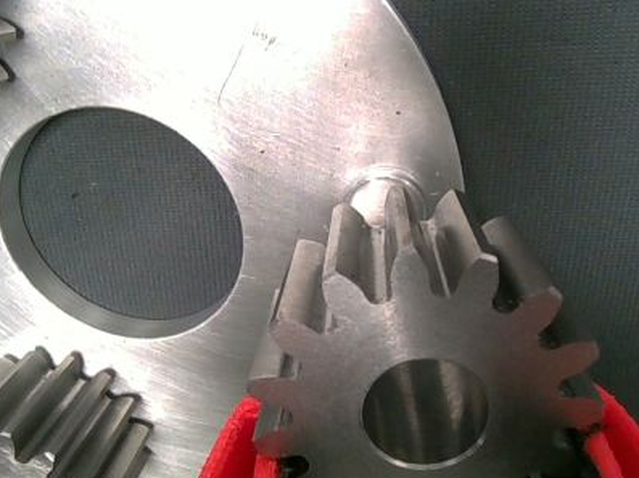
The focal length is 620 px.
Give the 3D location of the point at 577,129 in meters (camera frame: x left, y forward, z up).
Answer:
(-0.047, 0.111, 0.020)

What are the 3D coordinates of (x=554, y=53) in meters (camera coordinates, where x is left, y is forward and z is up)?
(-0.041, 0.106, 0.032)

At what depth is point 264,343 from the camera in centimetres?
7.6

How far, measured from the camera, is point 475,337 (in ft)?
0.223

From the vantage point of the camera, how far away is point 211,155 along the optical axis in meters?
0.113

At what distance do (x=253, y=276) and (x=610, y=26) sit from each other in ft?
0.259

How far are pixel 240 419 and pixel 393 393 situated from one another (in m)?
0.020

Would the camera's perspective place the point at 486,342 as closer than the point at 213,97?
Yes

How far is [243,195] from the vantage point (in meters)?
0.115

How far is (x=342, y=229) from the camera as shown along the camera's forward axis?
8.5 centimetres

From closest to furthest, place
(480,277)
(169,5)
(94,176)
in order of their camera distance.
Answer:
(480,277)
(169,5)
(94,176)

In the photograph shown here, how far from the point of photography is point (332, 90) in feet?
0.346

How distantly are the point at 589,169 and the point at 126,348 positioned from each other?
10.1 cm

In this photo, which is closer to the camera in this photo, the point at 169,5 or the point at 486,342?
the point at 486,342

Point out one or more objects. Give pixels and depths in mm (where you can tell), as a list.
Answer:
- disc (229,23): 103 mm
- free pin (385,192)

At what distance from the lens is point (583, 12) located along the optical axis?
0.336 feet

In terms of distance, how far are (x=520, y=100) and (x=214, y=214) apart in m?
0.062

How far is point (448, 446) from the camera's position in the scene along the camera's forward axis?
2.97 inches
